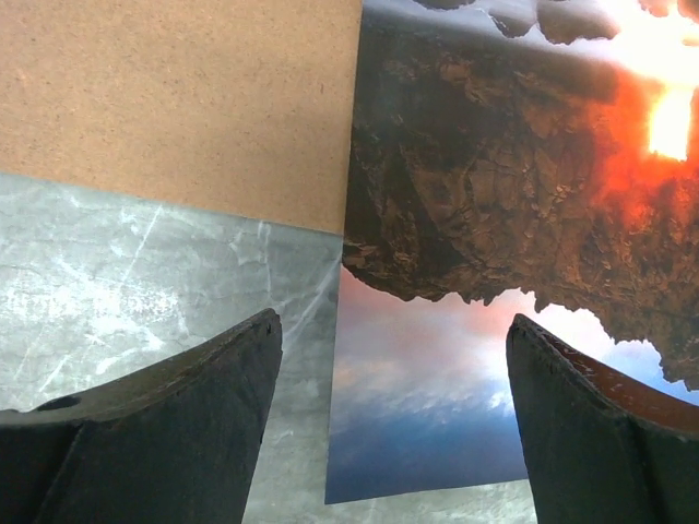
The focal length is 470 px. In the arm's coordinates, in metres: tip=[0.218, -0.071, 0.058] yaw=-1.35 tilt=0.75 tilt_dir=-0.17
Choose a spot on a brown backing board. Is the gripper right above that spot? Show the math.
Brown backing board: at (170, 100)
Spot straight below the gripper: (357, 283)
Offset right in the picture ≈ -0.064 m
Offset up in the picture ≈ 0.069 m
Picture right, in the arm's axes = (cos(yaw), sin(yaw)) = (cos(-1.35), sin(-1.35)) = (0.219, -0.976)
Picture up, in the arm's axes = (-sin(yaw), cos(yaw)) = (0.976, 0.219)
Move = offset right × picture right + offset up × picture up = -0.064 × (0.219, -0.976) + 0.069 × (0.976, 0.219) = (0.053, 0.078) m
Target = tip + move = (0.218, -0.071) + (0.053, 0.078) = (0.271, 0.007) m
Length of the move = √(0.053² + 0.078²) = 0.094 m
Lined up (within 0.02 m)? 0.094 ≥ 0.02, so no
